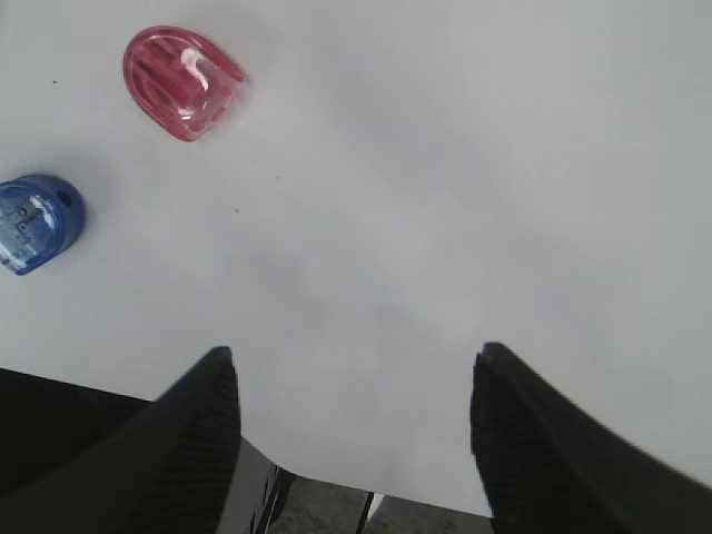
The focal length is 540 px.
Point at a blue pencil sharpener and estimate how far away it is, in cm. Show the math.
Location: (40, 206)
Opposite edges: (42, 175), (42, 263)
Size in pixels = 263 - 175 = 88 px
Actual size ≈ 3.7 cm
Depth = focal length * actual size / size in pixels = 540 * 3.7 / 88 = 22.7 cm
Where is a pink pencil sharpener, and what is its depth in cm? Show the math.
Location: (181, 78)
Opposite edges: (147, 113), (208, 40)
Size in pixels = sqrt((208 - 147)^2 + (113 - 40)^2) = 95 px
Actual size ≈ 3.7 cm
Depth = focal length * actual size / size in pixels = 540 * 3.7 / 95 = 21.0 cm
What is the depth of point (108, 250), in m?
0.248
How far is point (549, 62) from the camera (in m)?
0.226
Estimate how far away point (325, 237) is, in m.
0.247
